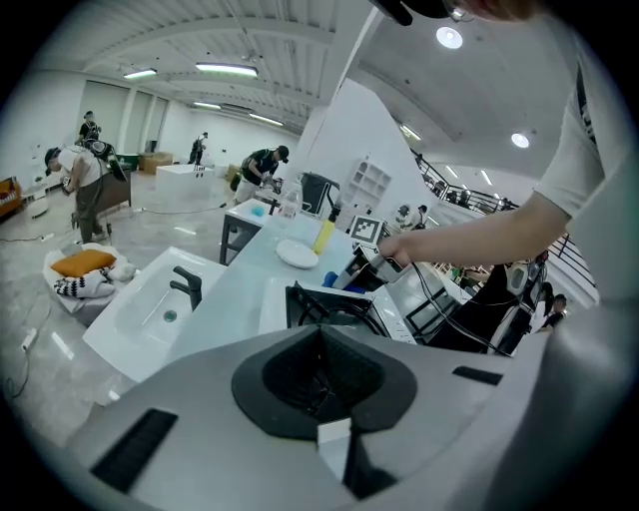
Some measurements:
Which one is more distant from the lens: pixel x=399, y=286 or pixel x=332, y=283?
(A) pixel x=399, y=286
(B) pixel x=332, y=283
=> A
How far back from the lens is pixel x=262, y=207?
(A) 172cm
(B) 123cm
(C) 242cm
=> A
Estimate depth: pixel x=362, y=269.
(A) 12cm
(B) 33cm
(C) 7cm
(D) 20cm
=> B
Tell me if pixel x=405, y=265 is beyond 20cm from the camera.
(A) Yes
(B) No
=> A
